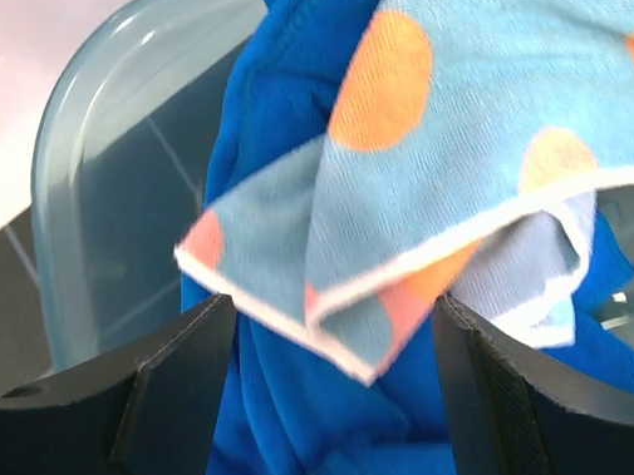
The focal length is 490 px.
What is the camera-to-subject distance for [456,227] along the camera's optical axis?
0.173m

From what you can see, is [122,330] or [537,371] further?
[122,330]

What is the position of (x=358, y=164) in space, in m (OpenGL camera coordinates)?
(0.015, 0.026, -0.174)

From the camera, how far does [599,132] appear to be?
19.5cm

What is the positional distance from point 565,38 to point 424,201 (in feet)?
0.275

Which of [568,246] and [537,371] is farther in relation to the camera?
[568,246]

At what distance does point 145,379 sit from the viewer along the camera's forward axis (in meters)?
0.085

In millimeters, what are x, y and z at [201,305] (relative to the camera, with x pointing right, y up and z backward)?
(-31, -18, -133)

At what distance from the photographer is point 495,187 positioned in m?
0.177

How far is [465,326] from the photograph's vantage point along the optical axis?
118mm

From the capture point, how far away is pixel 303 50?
0.184m

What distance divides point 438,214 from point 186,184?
0.143m

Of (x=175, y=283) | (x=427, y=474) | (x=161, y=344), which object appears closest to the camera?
(x=161, y=344)

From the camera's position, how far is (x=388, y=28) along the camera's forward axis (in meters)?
0.168

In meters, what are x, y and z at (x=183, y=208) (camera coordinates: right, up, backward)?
(-0.069, 0.015, -0.261)

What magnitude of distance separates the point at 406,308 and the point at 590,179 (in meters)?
0.092

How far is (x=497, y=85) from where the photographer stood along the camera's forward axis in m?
0.178

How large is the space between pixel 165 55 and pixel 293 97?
5.5 centimetres

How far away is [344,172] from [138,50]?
0.096 m

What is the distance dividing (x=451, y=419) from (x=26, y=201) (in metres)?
0.263

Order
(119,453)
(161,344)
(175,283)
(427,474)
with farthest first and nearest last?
1. (175,283)
2. (427,474)
3. (161,344)
4. (119,453)

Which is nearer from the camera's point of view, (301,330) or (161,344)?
(161,344)

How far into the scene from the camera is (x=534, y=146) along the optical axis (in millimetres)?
183
